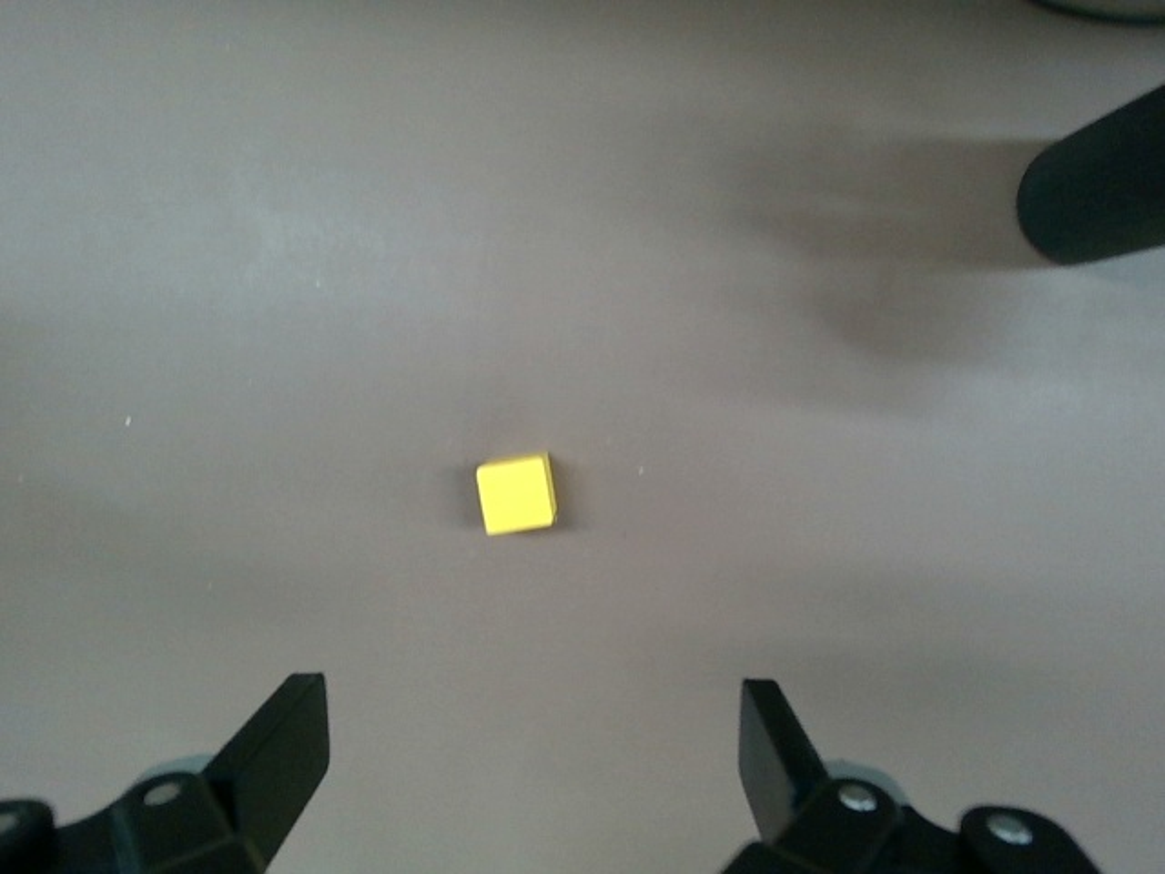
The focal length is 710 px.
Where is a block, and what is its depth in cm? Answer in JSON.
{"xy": [516, 487], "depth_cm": 51.1}
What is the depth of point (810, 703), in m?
0.569
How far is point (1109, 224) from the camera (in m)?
0.437
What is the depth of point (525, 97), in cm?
53.5
